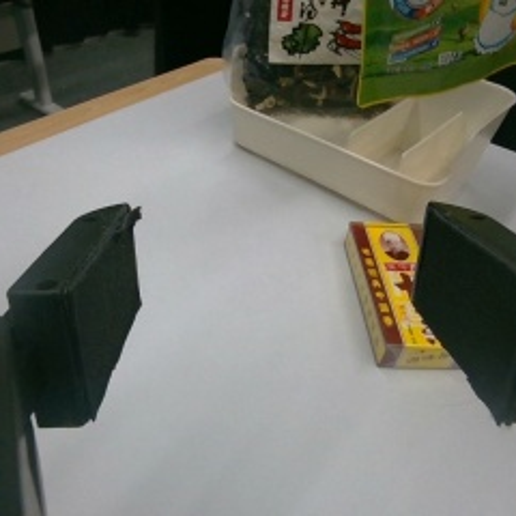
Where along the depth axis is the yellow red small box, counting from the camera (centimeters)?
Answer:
33.9
